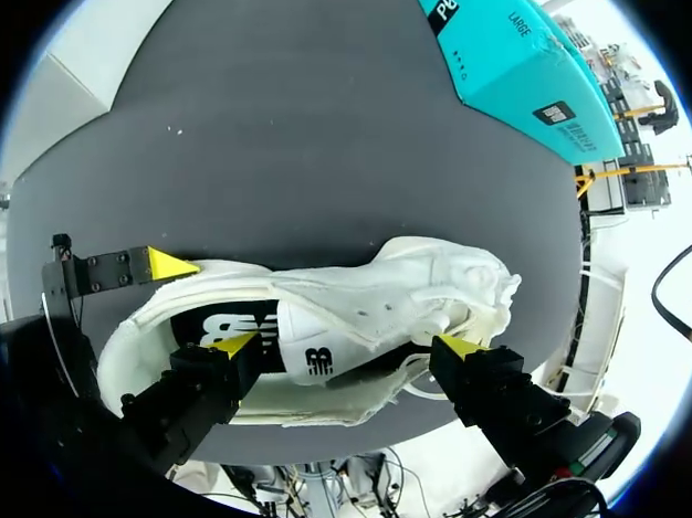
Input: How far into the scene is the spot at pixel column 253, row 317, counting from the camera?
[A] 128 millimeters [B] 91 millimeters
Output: [A] 128 millimeters
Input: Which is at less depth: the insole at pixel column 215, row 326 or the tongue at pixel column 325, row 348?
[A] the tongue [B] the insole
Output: [A] the tongue
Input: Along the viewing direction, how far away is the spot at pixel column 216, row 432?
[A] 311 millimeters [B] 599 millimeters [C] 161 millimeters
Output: [C] 161 millimeters
